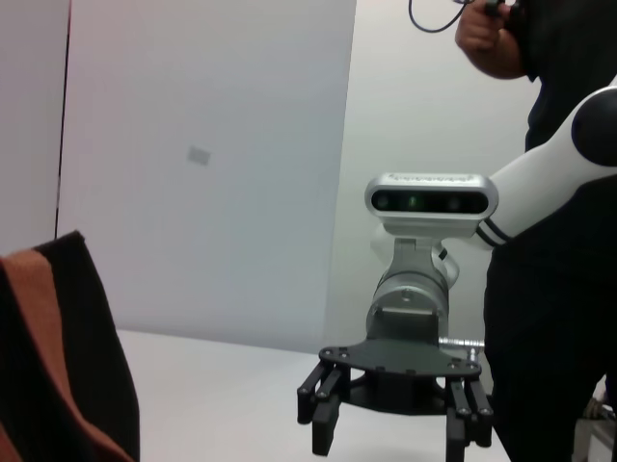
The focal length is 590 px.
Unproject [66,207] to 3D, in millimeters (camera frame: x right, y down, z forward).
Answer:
(-342, -38, 859)

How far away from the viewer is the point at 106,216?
858 millimetres

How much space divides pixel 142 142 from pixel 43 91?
141mm

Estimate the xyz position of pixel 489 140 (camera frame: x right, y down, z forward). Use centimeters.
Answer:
(55.4, -27.8, 175.0)

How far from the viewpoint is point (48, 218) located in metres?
0.839

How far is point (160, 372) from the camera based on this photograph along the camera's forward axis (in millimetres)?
687

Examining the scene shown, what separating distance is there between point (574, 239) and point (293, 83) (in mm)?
455

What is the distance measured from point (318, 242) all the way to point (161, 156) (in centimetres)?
25.8

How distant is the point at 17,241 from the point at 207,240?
0.810ft

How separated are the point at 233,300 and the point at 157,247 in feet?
0.444

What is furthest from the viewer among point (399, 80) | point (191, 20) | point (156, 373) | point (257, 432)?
point (399, 80)

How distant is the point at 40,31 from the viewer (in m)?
0.772

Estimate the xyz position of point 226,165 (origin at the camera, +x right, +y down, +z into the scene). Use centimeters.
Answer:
(-10.9, -9.8, 84.1)

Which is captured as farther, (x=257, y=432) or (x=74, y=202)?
(x=74, y=202)

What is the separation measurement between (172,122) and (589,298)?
64.7 cm

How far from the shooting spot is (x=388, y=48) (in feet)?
5.649

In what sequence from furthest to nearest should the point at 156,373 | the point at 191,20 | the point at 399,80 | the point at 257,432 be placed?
the point at 399,80 > the point at 191,20 > the point at 156,373 > the point at 257,432

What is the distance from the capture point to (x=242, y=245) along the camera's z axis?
84.9 cm

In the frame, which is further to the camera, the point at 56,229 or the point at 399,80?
the point at 399,80

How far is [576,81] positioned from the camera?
2.673 ft

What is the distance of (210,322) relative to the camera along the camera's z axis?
0.861 m

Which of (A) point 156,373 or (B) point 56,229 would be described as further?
(B) point 56,229

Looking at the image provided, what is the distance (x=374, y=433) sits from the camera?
57.8cm
